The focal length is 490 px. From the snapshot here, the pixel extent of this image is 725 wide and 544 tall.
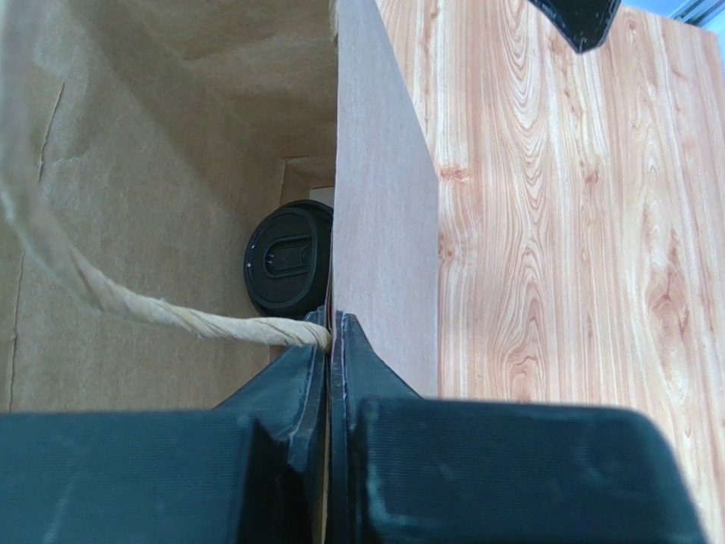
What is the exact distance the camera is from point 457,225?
1.696 ft

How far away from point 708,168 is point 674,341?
255 millimetres

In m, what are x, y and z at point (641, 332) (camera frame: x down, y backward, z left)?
(0.066, -0.551, -0.303)

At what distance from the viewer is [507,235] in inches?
20.97

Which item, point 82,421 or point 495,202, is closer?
point 82,421

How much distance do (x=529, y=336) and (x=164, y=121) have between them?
399 mm

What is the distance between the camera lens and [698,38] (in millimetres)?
729

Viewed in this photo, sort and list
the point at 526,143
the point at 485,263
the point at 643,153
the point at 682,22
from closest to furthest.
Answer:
the point at 485,263, the point at 526,143, the point at 643,153, the point at 682,22

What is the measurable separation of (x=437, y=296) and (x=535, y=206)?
168 mm

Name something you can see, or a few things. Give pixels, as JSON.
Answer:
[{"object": "takeout coffee", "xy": [288, 258]}]

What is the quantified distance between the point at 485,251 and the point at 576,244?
11.8 cm

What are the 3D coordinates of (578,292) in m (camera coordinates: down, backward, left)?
(0.022, -0.540, -0.231)

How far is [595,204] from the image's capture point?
58.3 centimetres

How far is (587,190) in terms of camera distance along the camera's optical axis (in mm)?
585

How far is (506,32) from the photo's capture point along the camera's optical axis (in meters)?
0.62

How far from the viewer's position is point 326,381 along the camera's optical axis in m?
0.10

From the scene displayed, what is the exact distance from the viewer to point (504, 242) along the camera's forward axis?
1.735ft

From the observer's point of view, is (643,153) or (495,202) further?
(643,153)
